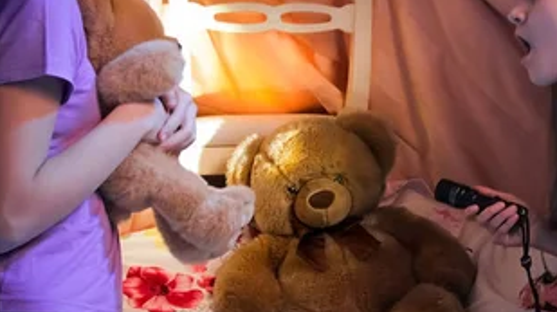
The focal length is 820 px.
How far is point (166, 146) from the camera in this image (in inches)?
28.6

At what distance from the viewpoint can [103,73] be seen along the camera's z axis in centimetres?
69

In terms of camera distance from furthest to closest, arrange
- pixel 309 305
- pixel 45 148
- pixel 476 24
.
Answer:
1. pixel 476 24
2. pixel 309 305
3. pixel 45 148

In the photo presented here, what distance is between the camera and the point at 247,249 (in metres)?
1.27

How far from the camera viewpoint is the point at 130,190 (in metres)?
0.69

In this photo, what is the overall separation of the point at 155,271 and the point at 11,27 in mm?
787

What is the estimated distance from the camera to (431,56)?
1.62 m

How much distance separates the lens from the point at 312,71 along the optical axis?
5.54ft

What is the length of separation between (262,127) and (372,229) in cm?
40

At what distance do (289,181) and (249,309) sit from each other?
199mm

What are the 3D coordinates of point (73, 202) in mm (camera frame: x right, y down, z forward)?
(-152, 35, 630)

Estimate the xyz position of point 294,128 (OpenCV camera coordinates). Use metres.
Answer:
(0.03, -0.04, 1.30)

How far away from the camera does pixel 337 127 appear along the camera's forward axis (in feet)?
4.29

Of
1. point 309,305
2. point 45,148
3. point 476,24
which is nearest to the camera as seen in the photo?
point 45,148

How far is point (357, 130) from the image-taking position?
1.31m

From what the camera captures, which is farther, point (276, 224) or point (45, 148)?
point (276, 224)

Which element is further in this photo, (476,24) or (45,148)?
(476,24)

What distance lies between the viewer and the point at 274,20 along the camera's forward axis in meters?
1.64

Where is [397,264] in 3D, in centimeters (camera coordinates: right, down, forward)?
(18, 16, 124)

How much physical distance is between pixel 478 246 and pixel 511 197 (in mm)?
411

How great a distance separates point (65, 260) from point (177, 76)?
0.17m

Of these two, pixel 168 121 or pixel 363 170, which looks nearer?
pixel 168 121

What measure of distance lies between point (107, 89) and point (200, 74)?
3.31 ft
